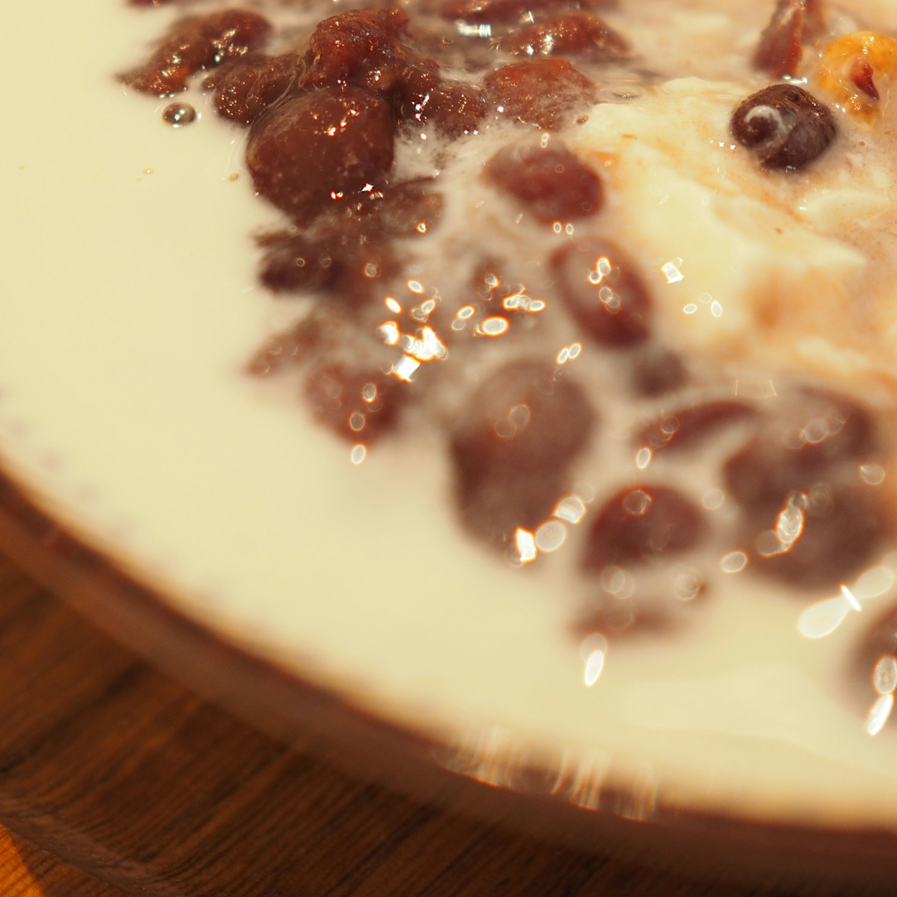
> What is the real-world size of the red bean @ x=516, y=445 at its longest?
about 1.1 cm
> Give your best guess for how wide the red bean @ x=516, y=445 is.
about 0.8 cm
